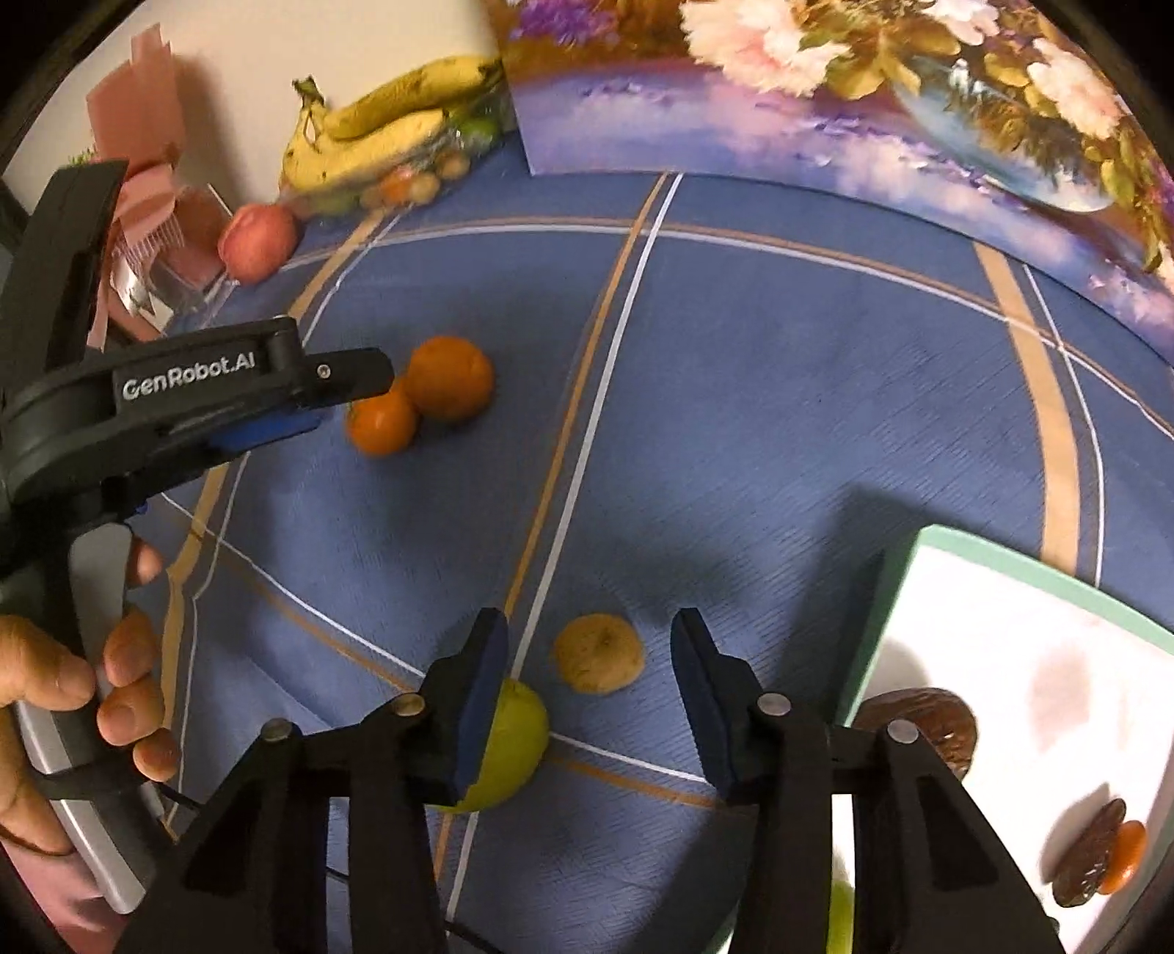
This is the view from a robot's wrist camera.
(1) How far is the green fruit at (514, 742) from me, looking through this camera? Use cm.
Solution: 11.0 centimetres.
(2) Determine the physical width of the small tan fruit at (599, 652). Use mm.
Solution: 26 millimetres.
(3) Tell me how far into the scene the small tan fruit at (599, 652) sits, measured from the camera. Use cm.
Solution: 12.2 centimetres.
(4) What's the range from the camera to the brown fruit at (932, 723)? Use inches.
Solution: 3.3 inches.
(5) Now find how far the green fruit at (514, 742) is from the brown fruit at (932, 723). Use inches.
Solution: 4.6 inches.
